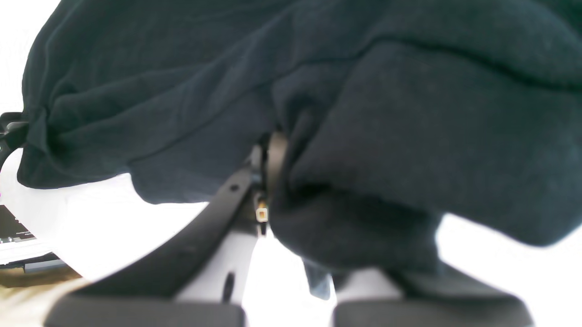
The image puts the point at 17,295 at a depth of 674 millimetres.
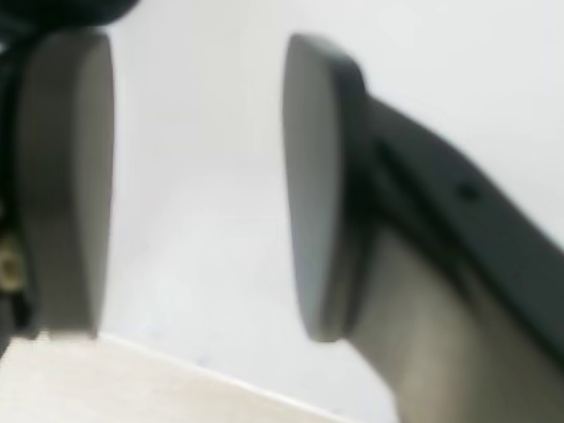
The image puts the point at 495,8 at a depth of 128 millimetres.
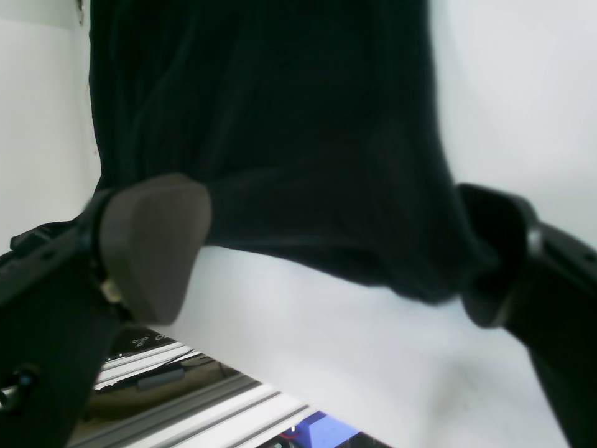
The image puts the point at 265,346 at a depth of 251 millimetres.
